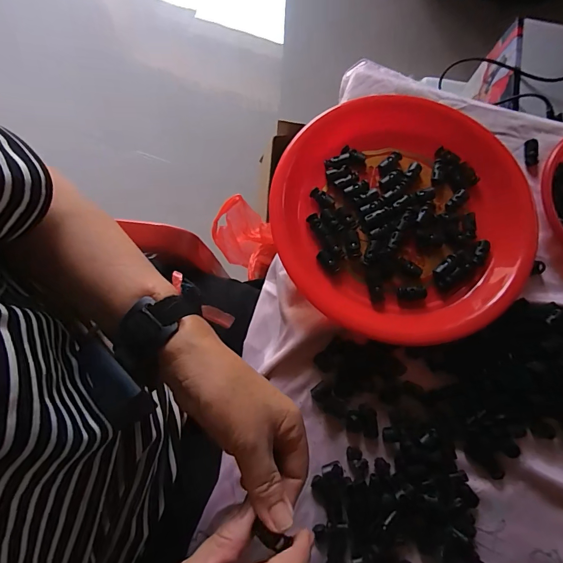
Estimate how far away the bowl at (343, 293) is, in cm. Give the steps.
Edge pixels: (269, 221), (538, 221)
Actual span ≈ 27.8 cm
Apparent span = 538 - 269 = 269 px
Focal length ≈ 370 px
Distance from the camera = focal length · actual span / apparent span = 370 · 27.8 / 269 = 38.2 cm
